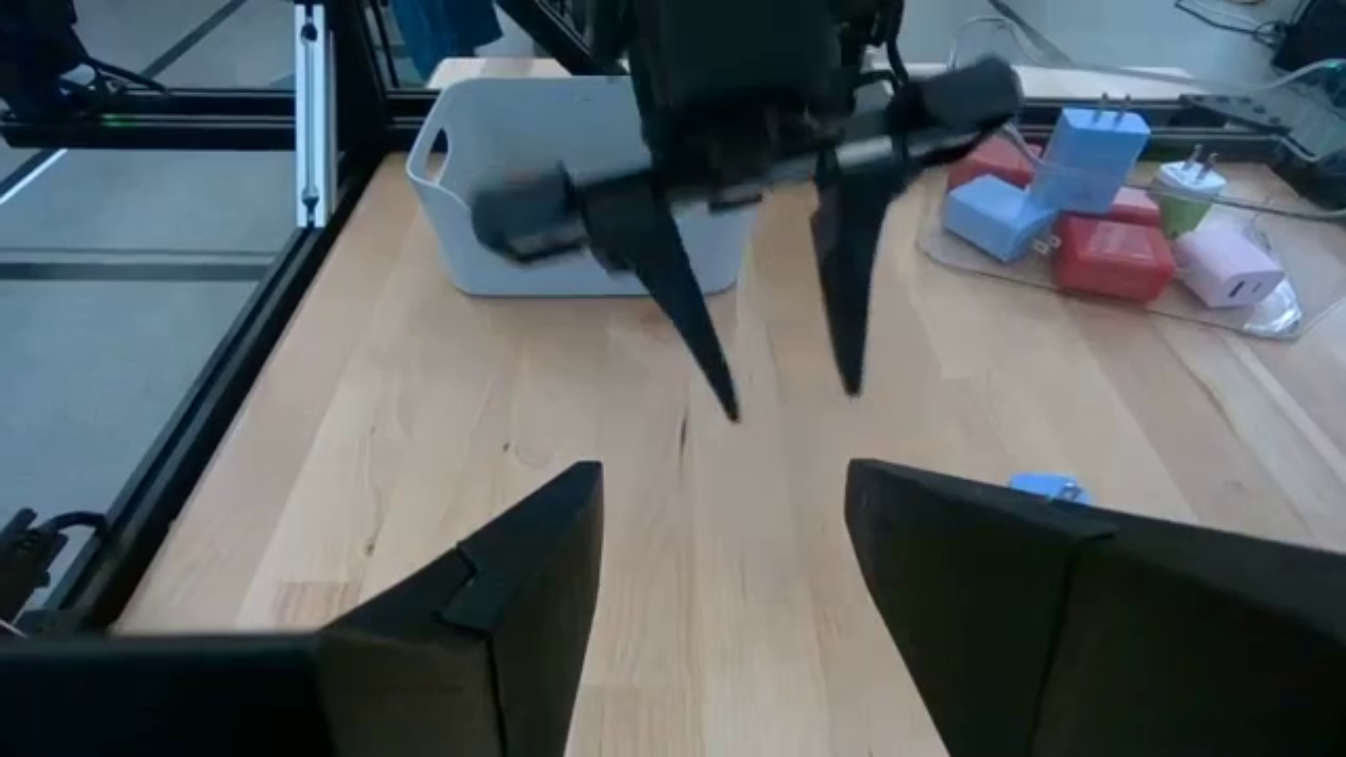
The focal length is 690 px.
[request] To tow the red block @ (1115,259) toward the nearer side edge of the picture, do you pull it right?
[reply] yes
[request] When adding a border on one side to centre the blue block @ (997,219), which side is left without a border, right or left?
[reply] left
